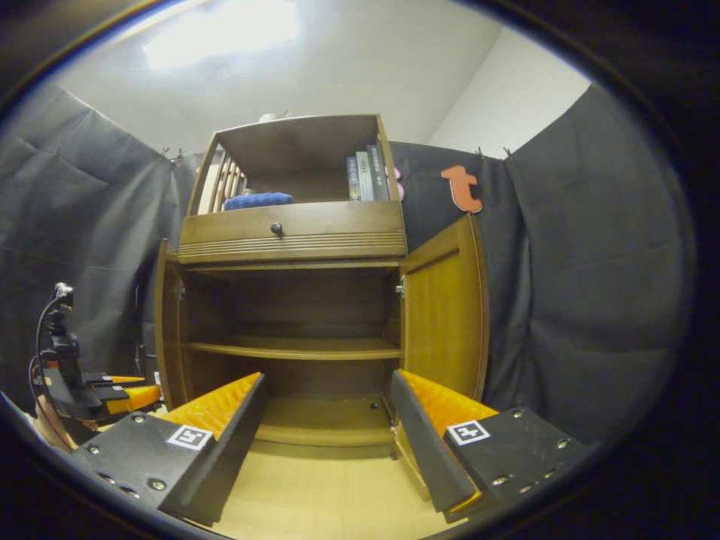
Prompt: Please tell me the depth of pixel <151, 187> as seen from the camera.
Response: 767 millimetres

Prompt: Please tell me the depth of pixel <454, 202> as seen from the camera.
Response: 1057 millimetres

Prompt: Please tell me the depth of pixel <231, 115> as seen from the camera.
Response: 1789 millimetres

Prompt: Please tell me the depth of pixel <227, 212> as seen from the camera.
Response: 528 millimetres

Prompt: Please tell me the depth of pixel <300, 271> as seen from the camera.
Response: 567 millimetres

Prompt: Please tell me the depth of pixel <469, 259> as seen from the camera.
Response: 238 millimetres

